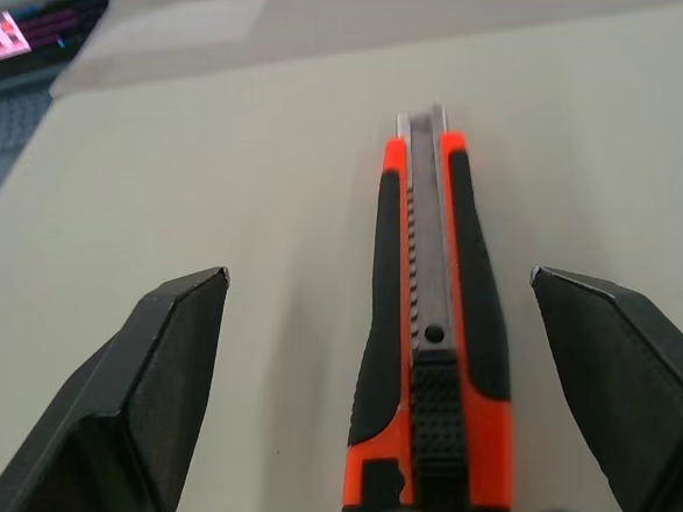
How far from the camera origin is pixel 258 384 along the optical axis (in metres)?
0.13

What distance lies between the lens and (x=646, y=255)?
5.05 inches

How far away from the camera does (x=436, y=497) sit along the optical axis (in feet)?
0.28

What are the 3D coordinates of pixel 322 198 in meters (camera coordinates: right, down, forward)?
(-0.007, -0.020, 0.163)

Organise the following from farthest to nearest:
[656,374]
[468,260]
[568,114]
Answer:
[568,114] > [468,260] > [656,374]

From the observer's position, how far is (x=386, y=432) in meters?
0.09

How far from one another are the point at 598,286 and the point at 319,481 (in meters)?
0.08

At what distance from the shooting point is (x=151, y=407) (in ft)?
0.21

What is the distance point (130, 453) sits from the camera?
6.1 cm

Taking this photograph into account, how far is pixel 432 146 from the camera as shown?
149 mm

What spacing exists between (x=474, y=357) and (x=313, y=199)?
0.09 metres

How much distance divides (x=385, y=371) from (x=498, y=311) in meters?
0.03

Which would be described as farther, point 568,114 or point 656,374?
point 568,114

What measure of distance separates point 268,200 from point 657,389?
5.22 inches

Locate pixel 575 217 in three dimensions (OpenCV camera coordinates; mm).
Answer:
(72, -12, 140)

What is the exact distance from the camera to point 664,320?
7.0cm

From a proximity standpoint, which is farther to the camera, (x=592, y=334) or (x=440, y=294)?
(x=440, y=294)
